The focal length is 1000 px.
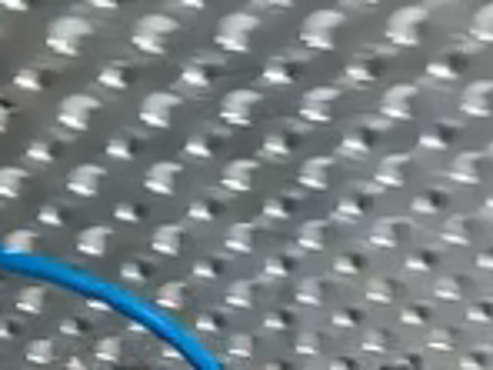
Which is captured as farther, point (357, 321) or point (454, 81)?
point (357, 321)

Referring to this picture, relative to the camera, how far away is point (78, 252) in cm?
27.4

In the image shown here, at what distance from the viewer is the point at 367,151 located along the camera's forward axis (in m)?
0.259

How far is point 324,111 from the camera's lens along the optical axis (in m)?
0.252

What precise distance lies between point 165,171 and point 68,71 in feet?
0.120

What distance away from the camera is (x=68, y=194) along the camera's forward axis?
0.865ft

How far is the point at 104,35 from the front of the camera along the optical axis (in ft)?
0.785

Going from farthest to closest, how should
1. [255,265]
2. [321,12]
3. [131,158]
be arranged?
1. [255,265]
2. [131,158]
3. [321,12]

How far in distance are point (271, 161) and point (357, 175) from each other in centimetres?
2.3

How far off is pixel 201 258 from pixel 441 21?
9.0 centimetres

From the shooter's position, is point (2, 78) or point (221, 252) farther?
point (221, 252)

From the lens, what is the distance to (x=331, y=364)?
0.986 ft

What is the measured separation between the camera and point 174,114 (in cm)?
25.1

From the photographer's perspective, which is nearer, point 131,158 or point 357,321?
point 131,158

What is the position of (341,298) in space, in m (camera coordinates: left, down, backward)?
(-0.027, 0.032, -0.285)

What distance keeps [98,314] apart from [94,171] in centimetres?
4.8

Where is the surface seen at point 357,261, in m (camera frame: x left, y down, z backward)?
(-0.031, 0.021, -0.279)

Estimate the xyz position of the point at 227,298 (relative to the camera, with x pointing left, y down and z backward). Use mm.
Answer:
(5, 32, -285)

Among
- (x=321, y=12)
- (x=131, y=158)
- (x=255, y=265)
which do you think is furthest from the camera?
(x=255, y=265)

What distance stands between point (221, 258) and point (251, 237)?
11 mm

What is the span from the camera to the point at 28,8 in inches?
9.27

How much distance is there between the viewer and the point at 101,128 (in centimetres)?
25.3
